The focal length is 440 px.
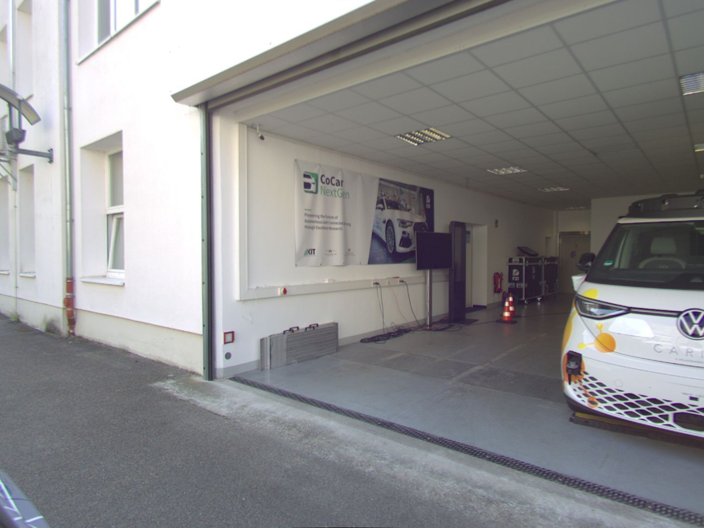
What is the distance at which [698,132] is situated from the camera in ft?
19.0

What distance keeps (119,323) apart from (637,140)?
806 centimetres

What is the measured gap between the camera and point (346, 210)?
6.95 m

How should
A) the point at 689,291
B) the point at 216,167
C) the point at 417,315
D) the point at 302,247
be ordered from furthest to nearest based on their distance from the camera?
the point at 417,315 > the point at 302,247 > the point at 216,167 > the point at 689,291

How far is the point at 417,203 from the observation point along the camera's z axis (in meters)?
8.61

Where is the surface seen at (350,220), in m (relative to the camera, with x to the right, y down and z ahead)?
(-0.02, -0.68, 7.08)

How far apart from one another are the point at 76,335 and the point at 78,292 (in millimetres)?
812

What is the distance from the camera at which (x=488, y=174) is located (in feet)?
28.1

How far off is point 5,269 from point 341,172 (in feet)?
32.1

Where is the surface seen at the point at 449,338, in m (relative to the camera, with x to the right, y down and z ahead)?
(1.76, 1.29, 7.90)

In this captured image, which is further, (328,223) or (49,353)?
(49,353)

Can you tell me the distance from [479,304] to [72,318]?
916 cm

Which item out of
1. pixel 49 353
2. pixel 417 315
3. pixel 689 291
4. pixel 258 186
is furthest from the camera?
pixel 417 315

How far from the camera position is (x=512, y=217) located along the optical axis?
41.7 ft

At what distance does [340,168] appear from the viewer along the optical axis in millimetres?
6845

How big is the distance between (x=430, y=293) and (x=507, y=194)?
4201 mm

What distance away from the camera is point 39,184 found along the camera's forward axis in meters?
8.75

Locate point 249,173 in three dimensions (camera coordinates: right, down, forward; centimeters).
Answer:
(-127, -110, 547)

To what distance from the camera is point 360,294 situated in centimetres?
725

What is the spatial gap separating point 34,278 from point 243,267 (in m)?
6.33

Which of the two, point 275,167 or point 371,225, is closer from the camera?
point 275,167

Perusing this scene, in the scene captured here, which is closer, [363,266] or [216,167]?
[216,167]

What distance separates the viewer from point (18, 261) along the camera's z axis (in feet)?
31.9
